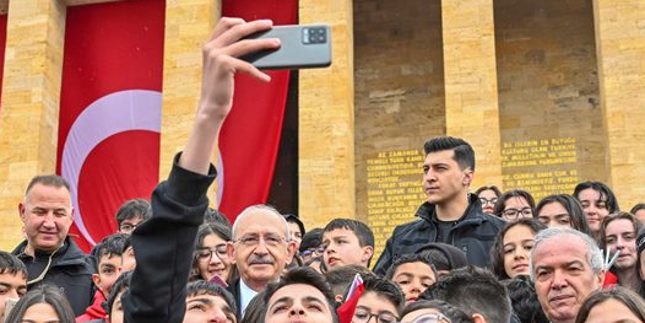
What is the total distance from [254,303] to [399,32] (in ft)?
53.2

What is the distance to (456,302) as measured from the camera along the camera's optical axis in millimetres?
3942

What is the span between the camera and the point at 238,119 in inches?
661

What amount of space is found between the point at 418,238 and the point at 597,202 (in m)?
1.80

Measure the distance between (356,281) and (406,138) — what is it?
14.3 m

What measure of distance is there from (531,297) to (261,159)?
10.9m

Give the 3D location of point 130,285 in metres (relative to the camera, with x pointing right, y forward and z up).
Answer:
(-0.47, 2.56, -0.30)

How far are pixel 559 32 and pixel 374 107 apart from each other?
356cm

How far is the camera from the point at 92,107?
18.8 meters

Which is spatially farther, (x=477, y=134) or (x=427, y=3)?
(x=427, y=3)

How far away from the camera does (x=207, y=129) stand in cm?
247

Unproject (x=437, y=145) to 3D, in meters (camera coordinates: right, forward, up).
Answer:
(0.82, 7.81, 0.11)

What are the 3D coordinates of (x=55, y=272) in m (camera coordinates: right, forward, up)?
(-1.69, 6.55, -0.69)

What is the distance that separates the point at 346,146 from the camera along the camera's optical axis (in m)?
16.9

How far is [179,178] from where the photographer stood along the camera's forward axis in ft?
8.27

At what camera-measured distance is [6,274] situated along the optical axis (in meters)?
5.40

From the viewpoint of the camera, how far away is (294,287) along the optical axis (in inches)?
142

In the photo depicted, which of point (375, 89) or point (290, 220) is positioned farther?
point (375, 89)

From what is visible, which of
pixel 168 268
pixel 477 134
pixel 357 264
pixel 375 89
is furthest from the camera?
pixel 375 89

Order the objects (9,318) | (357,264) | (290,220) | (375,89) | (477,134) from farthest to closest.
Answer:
(375,89) > (477,134) > (290,220) > (357,264) > (9,318)

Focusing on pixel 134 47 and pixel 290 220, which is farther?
pixel 134 47

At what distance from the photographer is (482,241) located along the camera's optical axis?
7576 millimetres

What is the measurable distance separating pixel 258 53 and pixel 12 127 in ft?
53.1
